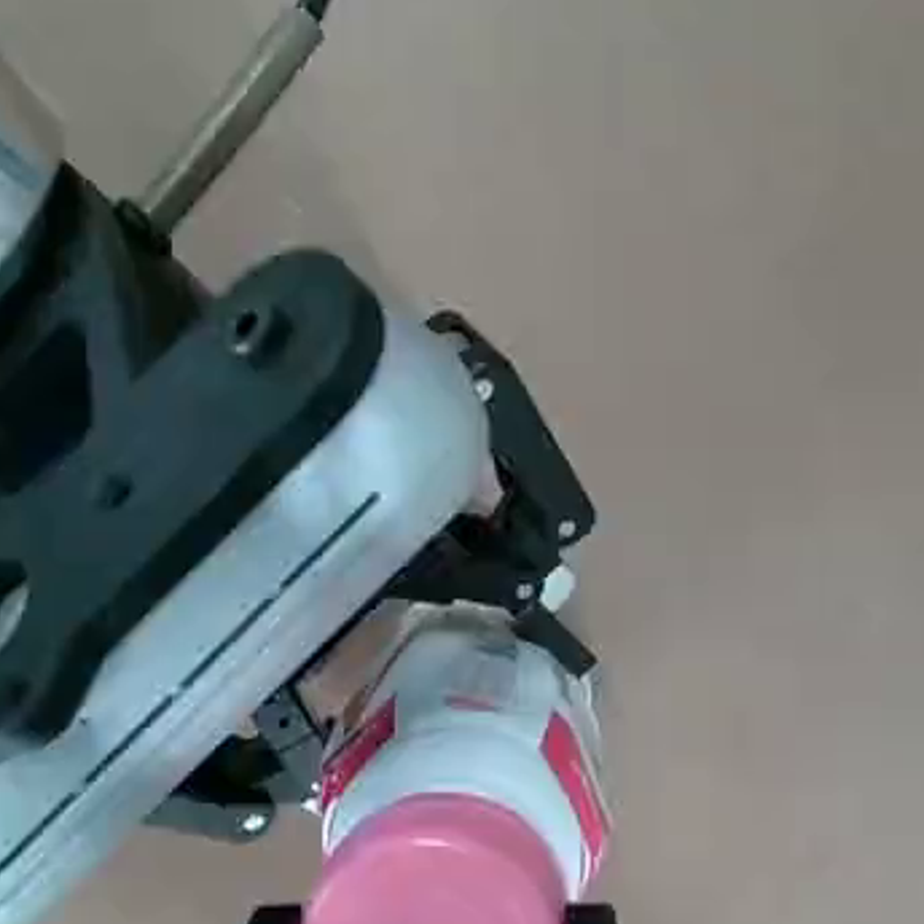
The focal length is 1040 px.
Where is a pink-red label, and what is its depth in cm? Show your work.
Pixel: (562, 753)
Endpoints: (550, 723), (603, 849)
Size in the image = √((603 − 550)² + (849 − 723)²) = 137 px
Physical size ≈ 2.5 cm
Depth = focal length × physical size / size in the image = 1040 × 2.5 / 137 = 19.0 cm
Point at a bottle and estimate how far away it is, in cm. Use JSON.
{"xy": [460, 777], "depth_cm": 15.9}
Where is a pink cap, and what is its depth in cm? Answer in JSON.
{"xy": [436, 906], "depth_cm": 13.5}
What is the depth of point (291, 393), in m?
0.110
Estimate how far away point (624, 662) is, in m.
0.348
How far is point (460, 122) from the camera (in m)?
0.331
